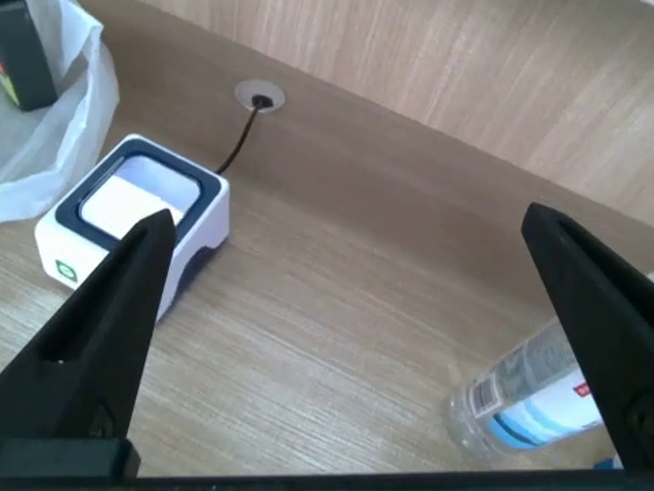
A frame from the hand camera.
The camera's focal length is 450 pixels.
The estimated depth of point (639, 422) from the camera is 8.0 cm.
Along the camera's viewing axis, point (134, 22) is 54.0 cm out.
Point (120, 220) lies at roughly 30.1 cm from the camera.
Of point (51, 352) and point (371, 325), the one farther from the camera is point (371, 325).
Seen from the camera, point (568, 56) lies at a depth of 44.3 cm.
